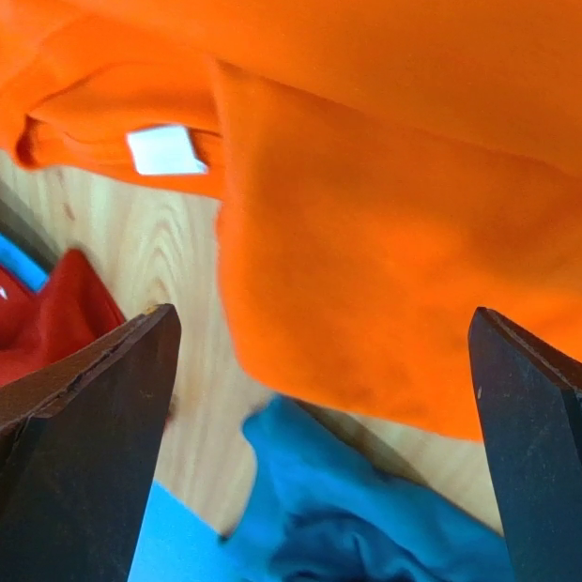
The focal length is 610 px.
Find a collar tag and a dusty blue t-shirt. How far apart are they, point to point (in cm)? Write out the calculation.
Collar tag: at (167, 150), depth ≈ 24.2 cm
Dusty blue t-shirt: at (353, 513), depth ≈ 26.9 cm
Gap in the image plane ≈ 17.3 cm
Depth gap = 26.9 − 24.2 = 2.7 cm
Straight-line distance = √(gap in the image plane² + depth gap²) = √(17.3² + 2.7²) = 17.5 cm
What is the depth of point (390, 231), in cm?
20.4
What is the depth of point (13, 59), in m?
0.269
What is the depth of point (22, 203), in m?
0.341
